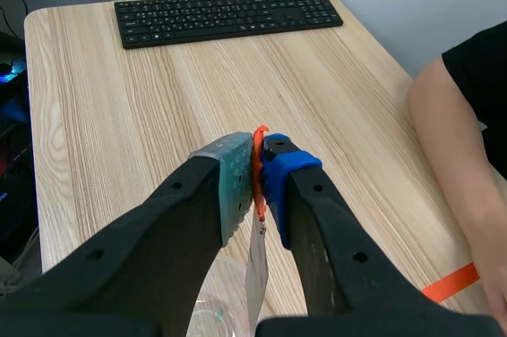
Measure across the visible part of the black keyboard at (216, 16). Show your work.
Real size ≈ 40.6 cm
Edge pixels: (119, 25), (334, 7)
Size in pixels = √((334 - 119)² + (25 - 7)²) = 216 px
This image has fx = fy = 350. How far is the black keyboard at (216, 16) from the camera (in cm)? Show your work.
Depth = focal length · real size / size in pixels = 350 · 40.6 / 216 = 65.8 cm
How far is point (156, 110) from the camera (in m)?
0.50
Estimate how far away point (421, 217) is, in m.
0.46
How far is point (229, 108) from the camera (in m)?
0.52
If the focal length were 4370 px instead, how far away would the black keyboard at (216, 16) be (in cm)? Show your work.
Depth = focal length · real size / size in pixels = 4370 · 40.6 / 216 = 821.4 cm
